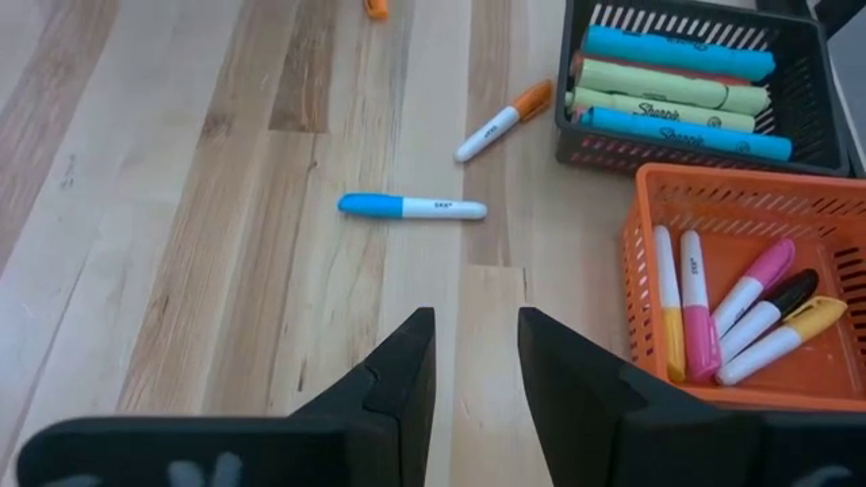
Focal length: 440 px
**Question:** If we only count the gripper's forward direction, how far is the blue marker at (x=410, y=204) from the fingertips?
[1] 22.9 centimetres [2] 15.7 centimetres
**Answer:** 2

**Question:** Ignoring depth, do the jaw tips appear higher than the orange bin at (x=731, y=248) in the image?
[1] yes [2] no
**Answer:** 2

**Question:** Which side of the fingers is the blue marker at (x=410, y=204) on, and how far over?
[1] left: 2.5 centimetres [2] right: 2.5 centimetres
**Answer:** 1

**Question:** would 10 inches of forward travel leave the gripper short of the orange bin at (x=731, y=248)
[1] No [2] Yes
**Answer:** 1

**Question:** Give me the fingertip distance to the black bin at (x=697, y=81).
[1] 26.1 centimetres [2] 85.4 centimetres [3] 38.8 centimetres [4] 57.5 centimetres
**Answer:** 1

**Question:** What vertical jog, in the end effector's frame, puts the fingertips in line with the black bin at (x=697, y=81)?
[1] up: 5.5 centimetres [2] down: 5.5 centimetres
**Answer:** 1

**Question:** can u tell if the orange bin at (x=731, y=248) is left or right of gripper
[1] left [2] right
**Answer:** 2

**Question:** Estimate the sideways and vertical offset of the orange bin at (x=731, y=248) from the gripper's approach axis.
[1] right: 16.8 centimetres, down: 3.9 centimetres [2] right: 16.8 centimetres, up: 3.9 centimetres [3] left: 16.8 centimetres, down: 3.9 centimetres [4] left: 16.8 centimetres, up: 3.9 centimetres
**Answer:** 1

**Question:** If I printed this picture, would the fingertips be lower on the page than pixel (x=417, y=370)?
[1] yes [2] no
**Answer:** 2

